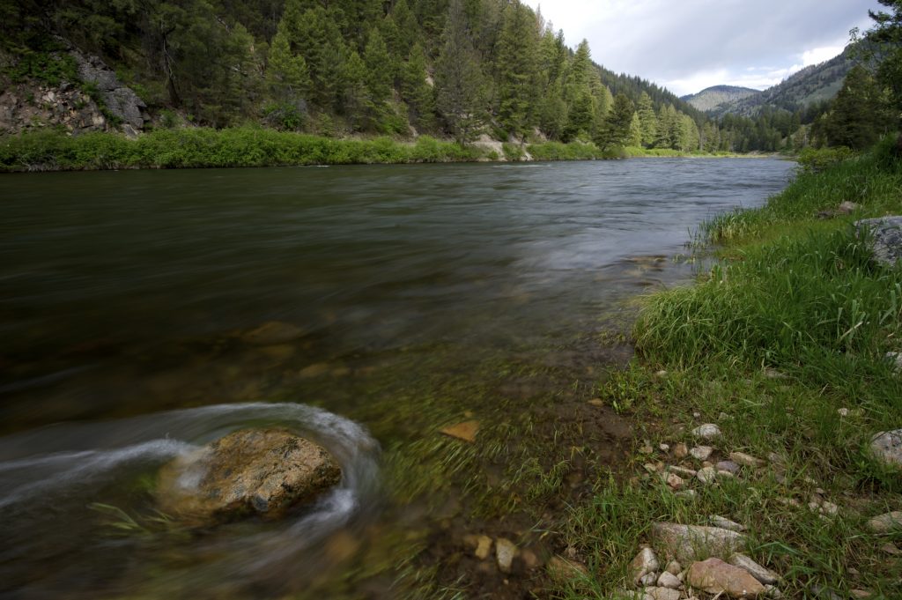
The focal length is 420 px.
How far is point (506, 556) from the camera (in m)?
2.076
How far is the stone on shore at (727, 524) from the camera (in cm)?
196.1
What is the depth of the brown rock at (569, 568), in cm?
194.6
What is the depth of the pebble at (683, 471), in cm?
237.7
